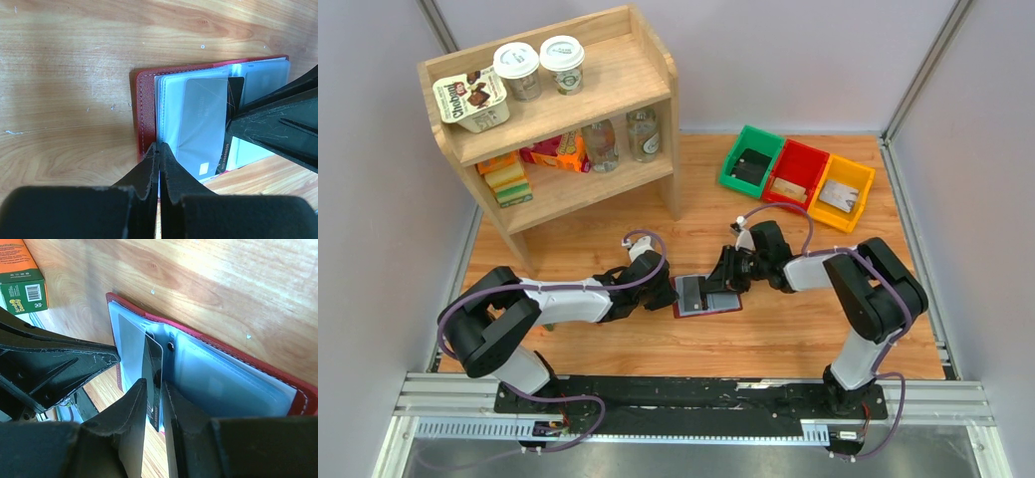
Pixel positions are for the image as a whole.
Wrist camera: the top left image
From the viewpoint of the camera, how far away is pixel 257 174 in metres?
0.241

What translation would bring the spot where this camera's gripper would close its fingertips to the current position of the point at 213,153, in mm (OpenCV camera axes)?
(44, 9, 24)

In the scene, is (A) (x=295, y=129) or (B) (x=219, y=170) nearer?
(A) (x=295, y=129)

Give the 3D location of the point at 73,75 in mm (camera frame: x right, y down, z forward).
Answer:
(-45, -23, 114)

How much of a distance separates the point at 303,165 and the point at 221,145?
59mm

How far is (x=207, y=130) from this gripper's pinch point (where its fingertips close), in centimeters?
4.1

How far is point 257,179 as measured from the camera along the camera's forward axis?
9.58 inches

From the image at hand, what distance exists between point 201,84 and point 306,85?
8.1 cm

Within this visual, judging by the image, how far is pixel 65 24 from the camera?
0.106m

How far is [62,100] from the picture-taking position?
11.5cm

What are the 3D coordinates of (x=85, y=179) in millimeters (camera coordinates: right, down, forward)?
(-47, 38, 135)

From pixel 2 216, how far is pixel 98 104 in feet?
0.324

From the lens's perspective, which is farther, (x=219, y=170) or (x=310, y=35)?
(x=310, y=35)

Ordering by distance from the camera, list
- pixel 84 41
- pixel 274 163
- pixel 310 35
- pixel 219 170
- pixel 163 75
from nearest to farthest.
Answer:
1. pixel 84 41
2. pixel 163 75
3. pixel 219 170
4. pixel 310 35
5. pixel 274 163

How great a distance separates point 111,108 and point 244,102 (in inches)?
4.34

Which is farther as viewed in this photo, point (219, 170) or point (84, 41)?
point (219, 170)

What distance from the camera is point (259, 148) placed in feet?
0.671

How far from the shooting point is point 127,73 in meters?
0.129

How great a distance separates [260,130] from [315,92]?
42mm

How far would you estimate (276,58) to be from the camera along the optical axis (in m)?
0.192

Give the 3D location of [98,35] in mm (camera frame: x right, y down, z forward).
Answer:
(-32, -45, 115)

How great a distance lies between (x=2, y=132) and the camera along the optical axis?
0.105 m

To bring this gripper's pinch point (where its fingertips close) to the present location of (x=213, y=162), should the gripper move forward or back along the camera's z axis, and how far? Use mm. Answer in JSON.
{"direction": "forward", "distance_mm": 27}

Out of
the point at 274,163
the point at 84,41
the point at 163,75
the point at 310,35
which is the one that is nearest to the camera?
the point at 84,41

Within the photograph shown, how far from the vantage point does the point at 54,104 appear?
11.4cm

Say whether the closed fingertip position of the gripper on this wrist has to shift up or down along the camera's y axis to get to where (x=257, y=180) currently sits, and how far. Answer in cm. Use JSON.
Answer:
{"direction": "down", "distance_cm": 5.2}

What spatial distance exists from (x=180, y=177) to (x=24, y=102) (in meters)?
0.084
